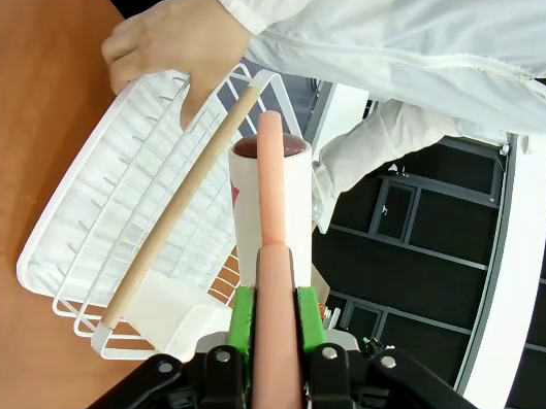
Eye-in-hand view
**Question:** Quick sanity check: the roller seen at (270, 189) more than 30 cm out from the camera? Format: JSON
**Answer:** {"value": false}

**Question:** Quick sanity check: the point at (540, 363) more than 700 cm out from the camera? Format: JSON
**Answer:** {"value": false}

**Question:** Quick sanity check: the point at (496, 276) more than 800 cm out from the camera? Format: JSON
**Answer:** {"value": false}

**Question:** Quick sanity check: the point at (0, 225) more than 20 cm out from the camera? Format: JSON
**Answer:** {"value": true}

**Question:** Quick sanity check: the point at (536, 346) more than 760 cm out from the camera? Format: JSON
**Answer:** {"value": false}

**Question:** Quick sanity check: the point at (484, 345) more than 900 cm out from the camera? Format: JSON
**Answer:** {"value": false}

